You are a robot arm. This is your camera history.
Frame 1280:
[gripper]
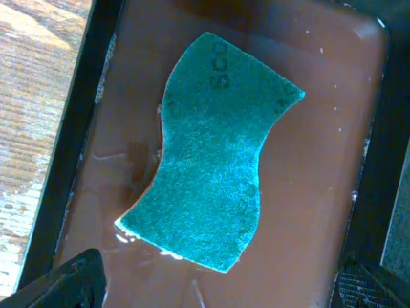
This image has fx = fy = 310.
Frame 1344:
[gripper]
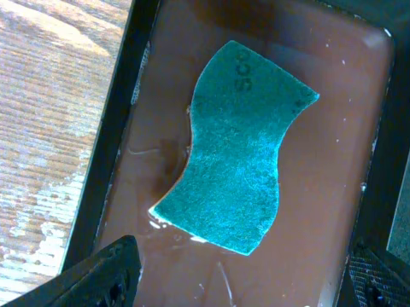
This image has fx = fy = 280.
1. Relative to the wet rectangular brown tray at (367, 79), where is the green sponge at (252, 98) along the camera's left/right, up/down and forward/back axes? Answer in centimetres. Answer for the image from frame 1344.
8.8cm to the left; 2.3cm down; 4.1cm back
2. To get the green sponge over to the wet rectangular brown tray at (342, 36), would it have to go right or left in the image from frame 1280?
right
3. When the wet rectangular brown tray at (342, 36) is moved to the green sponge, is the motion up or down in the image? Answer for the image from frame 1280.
down
